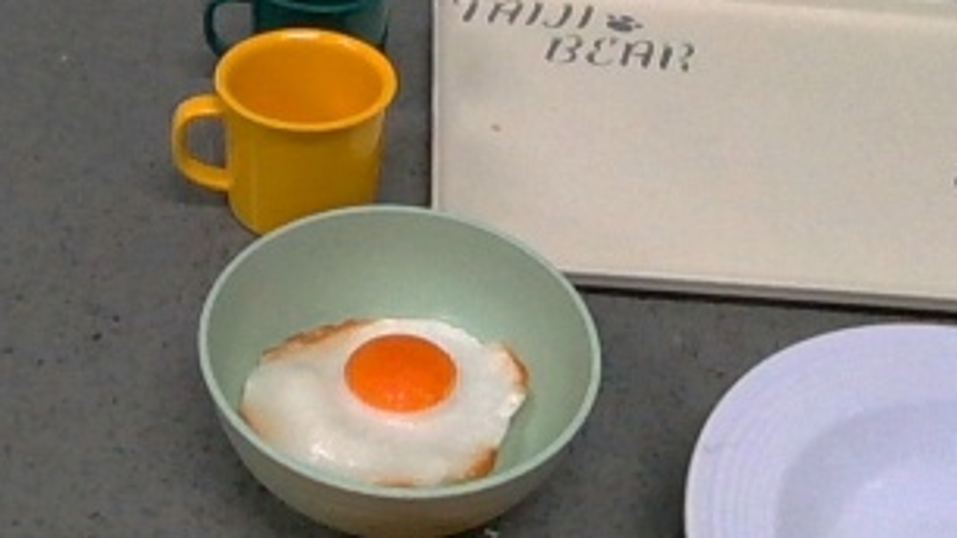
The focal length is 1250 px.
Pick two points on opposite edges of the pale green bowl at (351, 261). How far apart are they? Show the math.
True size ≈ 13.0 cm
Edge pixels: (204, 373), (598, 373)
Apparent size = 598 - 204 = 394 px
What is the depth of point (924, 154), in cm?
62.7
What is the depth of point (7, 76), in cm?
65.0
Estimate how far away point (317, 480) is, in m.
0.367
